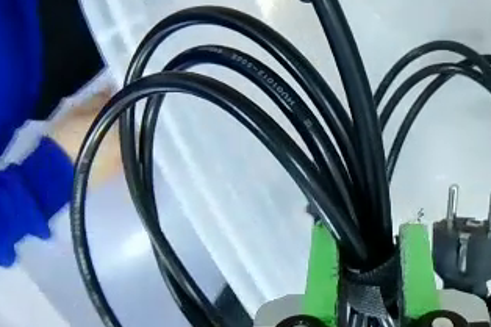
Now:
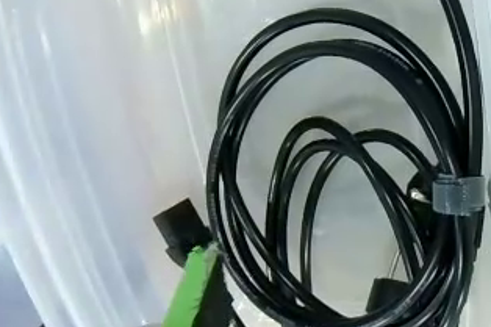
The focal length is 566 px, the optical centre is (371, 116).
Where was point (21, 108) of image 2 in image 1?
[190, 121]
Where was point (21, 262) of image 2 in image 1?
[207, 239]
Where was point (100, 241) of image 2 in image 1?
[268, 213]
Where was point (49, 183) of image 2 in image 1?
[221, 174]
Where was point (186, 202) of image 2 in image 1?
hidden
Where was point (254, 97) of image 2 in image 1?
moved
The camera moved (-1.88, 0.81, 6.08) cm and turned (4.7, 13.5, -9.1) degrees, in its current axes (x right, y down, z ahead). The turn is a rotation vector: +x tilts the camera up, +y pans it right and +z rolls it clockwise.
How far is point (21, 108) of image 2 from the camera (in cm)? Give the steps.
Match in image 1: (190, 121)
Lens distortion: too large to triangulate
Depth ≈ 21.5 cm
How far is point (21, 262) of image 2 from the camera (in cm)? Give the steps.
Match in image 1: (207, 239)
Lens distortion: too large to triangulate
Depth ≈ 21.3 cm
